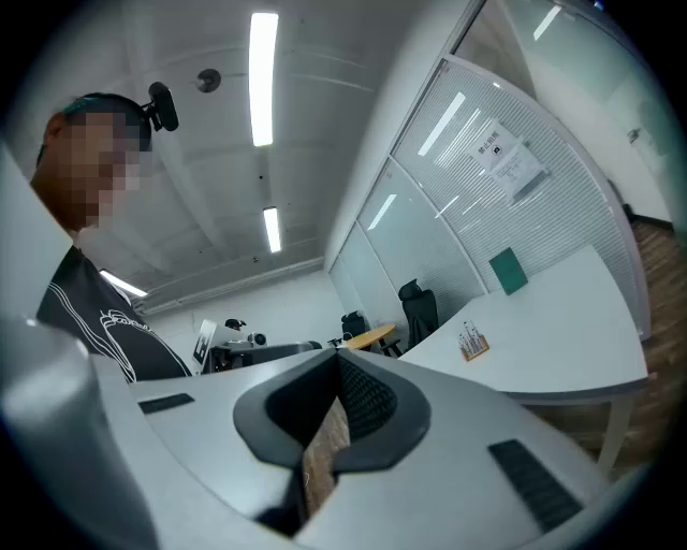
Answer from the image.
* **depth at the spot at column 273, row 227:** 2.64 m
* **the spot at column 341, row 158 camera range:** 2.38 m
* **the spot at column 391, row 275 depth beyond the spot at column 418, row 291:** 0.65 m
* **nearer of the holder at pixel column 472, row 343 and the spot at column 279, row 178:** the holder at pixel column 472, row 343
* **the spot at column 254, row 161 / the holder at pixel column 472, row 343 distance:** 3.41 m
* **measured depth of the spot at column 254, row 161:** 2.28 m
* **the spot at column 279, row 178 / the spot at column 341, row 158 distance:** 1.23 m
